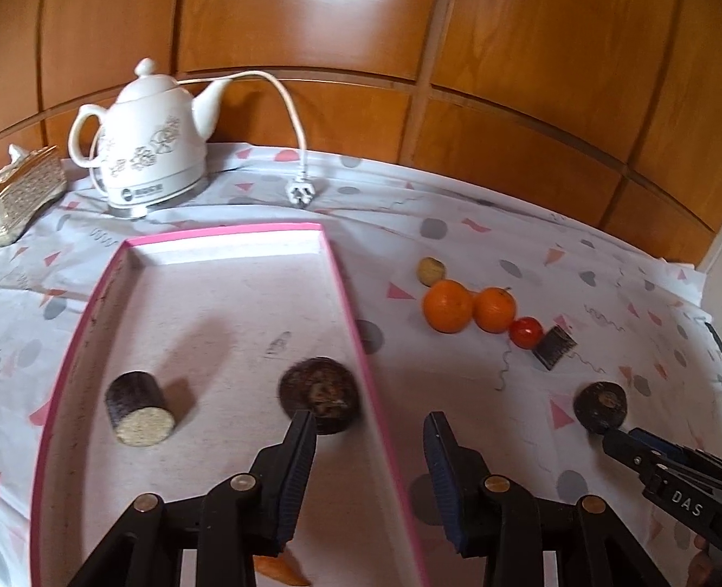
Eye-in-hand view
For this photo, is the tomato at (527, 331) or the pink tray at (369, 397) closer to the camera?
the pink tray
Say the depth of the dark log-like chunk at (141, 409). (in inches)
5 inches.
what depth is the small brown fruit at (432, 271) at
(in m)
Roughly 0.29 metres from the viewpoint.
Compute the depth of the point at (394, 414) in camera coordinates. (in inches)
It's 7 inches away.
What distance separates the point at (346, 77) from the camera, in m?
Somewhere near 0.40 metres.
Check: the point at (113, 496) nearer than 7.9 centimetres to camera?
no
